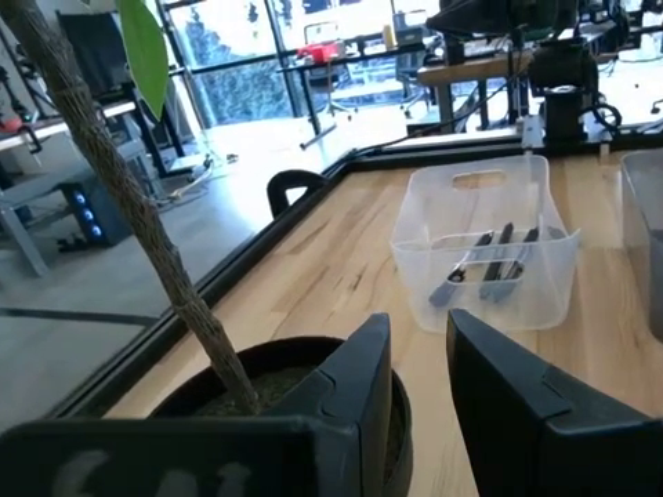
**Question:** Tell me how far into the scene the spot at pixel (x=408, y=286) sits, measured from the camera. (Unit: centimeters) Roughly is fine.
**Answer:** It's 35 cm away.

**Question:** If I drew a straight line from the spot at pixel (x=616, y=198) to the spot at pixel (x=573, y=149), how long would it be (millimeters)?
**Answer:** I'd say 163 mm.

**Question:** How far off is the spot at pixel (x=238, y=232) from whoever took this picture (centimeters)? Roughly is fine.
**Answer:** Its depth is about 285 cm.

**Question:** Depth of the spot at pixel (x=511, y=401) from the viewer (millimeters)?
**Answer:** Somewhere near 64 mm.

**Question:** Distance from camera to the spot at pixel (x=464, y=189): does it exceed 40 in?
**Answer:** No

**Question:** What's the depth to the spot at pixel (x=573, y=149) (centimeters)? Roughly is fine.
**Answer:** 64 cm or so.

